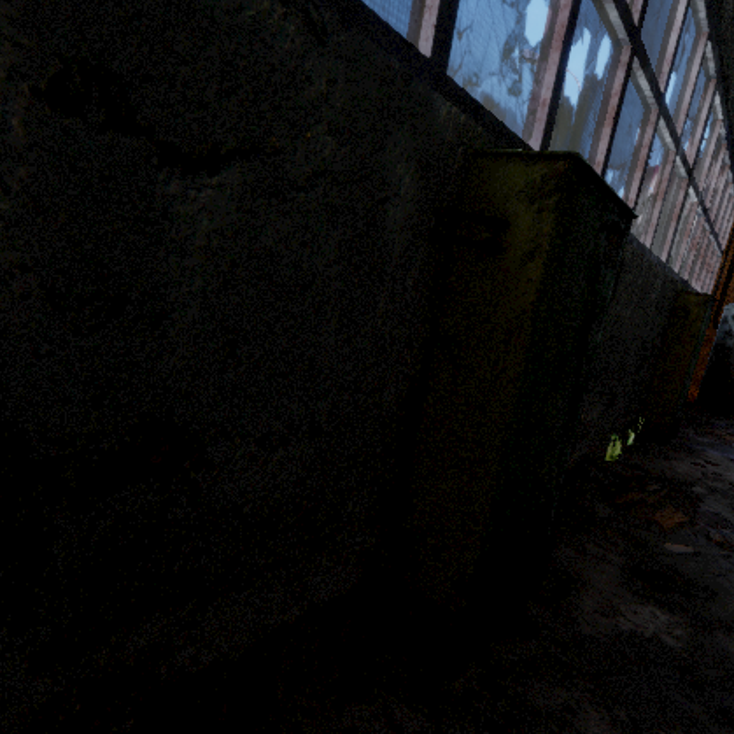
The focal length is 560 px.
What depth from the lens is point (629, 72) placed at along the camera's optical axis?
14.2 feet

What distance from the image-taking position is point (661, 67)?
529 centimetres

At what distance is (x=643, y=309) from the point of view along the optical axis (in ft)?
22.9

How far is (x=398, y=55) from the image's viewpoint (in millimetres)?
2109

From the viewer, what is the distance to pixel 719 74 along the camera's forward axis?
7.33 meters

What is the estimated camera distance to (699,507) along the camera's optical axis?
602 centimetres

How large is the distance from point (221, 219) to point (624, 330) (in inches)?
229

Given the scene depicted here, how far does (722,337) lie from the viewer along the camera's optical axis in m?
13.9

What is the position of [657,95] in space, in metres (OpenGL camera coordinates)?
(2.59, 2.37, -5.15)

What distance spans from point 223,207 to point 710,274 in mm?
14220

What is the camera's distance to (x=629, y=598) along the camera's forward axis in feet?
12.4

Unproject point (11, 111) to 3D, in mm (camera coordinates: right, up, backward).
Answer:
(-677, 478, -1140)

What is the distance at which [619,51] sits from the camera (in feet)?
14.0

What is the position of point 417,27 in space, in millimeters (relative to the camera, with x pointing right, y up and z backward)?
(199, 1291, -2291)
